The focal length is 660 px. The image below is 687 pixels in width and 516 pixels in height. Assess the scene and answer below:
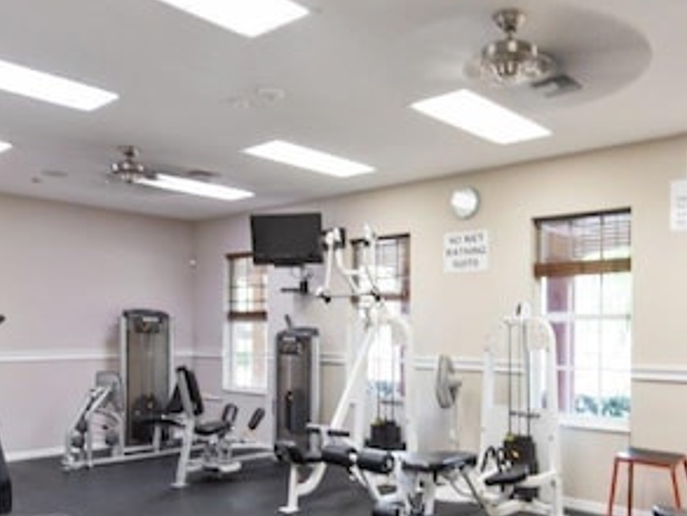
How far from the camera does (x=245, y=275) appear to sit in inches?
323

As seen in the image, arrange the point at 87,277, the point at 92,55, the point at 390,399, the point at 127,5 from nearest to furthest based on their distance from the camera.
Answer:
the point at 127,5
the point at 92,55
the point at 390,399
the point at 87,277

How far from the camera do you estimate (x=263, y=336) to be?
7998 mm

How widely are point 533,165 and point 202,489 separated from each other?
3898 mm

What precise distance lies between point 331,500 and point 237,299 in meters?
3.55

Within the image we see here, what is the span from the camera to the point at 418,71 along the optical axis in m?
3.70

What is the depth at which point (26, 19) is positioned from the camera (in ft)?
10.8

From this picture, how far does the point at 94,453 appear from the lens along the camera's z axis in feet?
22.9

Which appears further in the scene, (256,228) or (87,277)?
(87,277)

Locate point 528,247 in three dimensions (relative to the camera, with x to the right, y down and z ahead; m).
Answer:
(1.53, -0.07, 5.37)

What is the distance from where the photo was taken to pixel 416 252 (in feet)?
20.3

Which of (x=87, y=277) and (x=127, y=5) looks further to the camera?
(x=87, y=277)

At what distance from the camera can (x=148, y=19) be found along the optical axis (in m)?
3.23

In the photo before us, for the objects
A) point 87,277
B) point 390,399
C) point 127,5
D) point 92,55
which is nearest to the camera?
point 127,5

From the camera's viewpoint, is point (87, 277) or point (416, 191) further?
point (87, 277)

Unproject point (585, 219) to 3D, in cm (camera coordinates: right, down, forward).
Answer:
(193, -29, 519)

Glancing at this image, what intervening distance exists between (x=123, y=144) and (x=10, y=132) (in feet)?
2.39

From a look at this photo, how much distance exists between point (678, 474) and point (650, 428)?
0.37m

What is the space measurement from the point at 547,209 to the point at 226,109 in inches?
102

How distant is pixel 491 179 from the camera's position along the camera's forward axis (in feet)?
18.7

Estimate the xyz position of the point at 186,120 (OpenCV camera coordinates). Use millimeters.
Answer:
(-1011, -872, 4679)

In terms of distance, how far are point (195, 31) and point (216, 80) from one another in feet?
1.98

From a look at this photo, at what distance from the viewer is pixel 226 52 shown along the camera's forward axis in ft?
11.6
